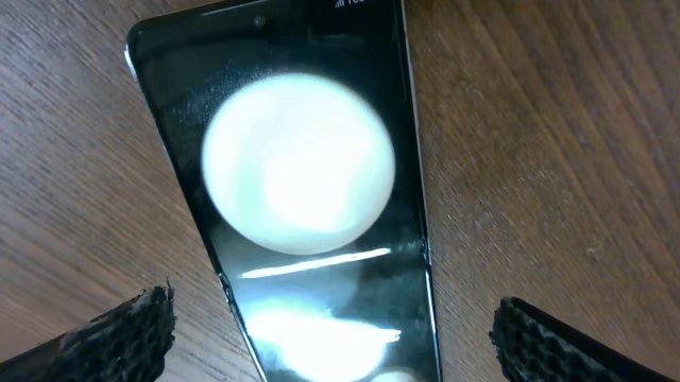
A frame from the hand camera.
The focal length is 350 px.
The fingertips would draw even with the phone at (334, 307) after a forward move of 2.5 cm.
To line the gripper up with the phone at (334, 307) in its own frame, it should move 0.2 cm to the left and 2.2 cm down.
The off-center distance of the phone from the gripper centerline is 0.2 cm to the left.
